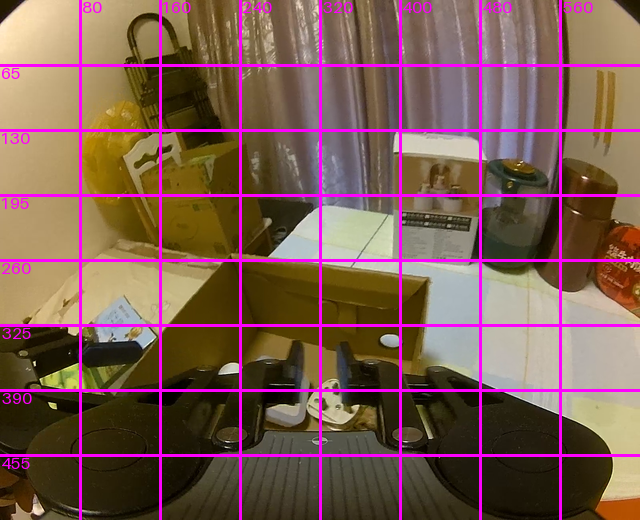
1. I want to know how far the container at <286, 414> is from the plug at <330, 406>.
4.5cm
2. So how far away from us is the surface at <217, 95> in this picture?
145.6cm
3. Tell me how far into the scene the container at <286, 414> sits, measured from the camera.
27.0cm
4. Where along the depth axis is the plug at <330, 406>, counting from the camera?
28.1cm
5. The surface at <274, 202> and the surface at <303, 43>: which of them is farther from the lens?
the surface at <274, 202>
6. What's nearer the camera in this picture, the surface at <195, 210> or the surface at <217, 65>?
the surface at <195, 210>
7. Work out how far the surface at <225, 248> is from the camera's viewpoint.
108.3cm
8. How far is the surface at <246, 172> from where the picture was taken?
108.3cm
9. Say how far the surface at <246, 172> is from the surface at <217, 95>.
83.0cm
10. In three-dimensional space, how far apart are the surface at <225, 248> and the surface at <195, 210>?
18.6cm
